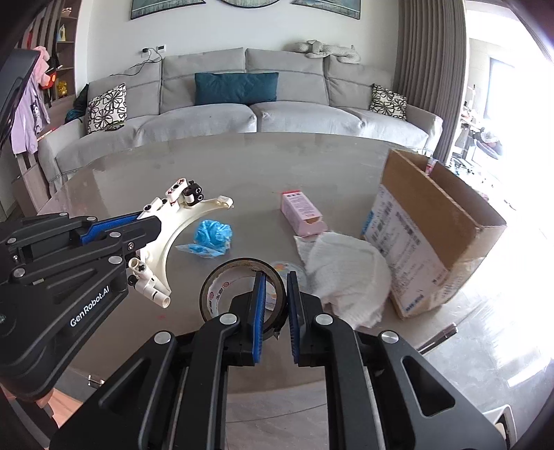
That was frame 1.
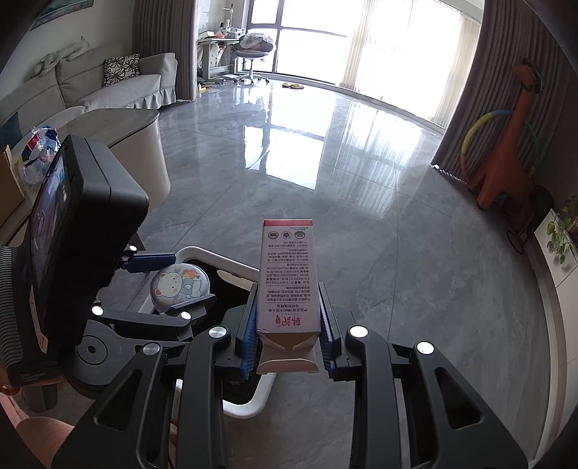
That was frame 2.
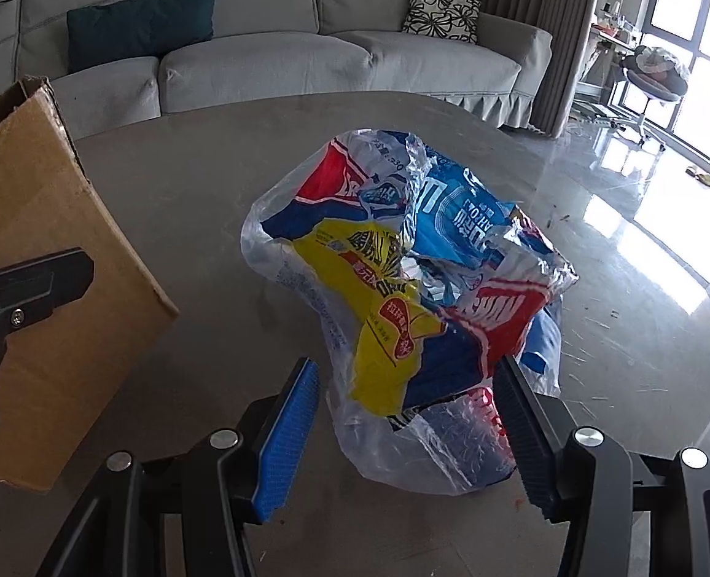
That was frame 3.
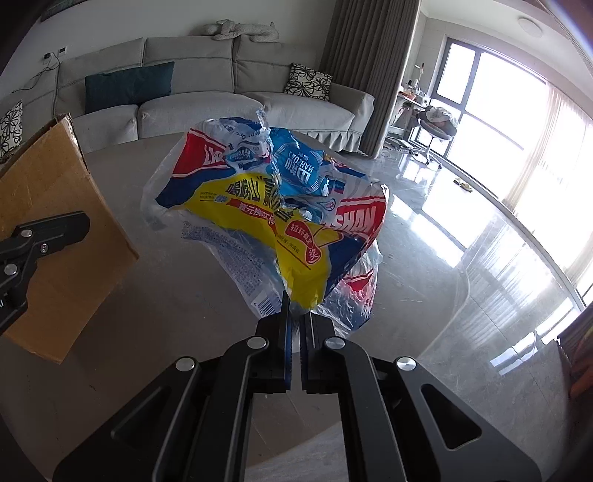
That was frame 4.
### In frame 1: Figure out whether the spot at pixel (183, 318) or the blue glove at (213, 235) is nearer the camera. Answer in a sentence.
It looks like the spot at pixel (183, 318) is nearer.

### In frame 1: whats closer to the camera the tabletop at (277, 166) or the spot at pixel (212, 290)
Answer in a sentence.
I'd say the spot at pixel (212, 290).

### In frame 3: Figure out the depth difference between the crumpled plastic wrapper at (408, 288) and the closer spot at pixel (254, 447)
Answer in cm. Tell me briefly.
Something like 5.4 centimetres.

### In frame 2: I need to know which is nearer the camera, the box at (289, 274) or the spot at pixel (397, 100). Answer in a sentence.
The box at (289, 274) is in front.

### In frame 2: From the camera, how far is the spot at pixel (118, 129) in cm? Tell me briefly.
36.3 centimetres.

